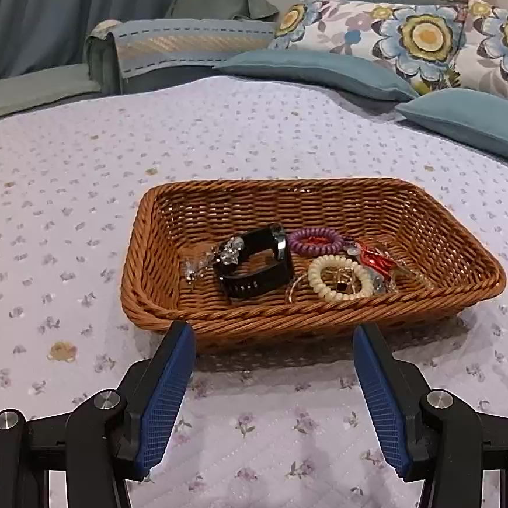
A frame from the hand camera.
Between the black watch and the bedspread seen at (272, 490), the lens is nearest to the bedspread.
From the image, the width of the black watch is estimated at 5.8 centimetres.
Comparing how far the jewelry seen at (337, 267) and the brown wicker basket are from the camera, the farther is the brown wicker basket.
